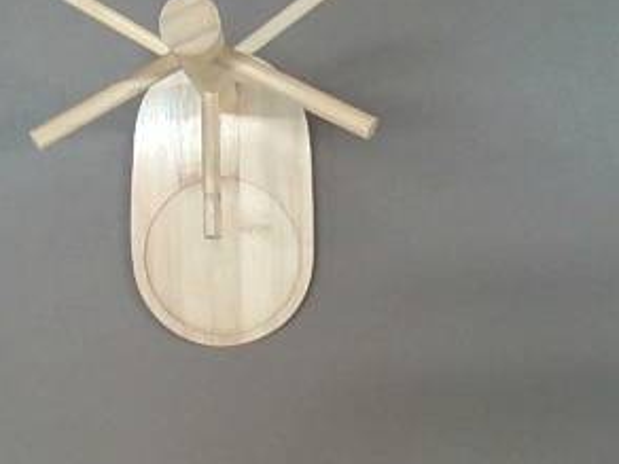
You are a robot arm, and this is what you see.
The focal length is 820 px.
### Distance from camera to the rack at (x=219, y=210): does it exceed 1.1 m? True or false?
false

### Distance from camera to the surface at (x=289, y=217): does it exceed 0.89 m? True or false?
false

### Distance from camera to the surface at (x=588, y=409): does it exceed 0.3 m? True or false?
true

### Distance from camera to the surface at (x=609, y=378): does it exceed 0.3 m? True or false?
true

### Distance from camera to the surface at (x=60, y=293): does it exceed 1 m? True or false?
false

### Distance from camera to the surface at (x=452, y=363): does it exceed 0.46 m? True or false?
true

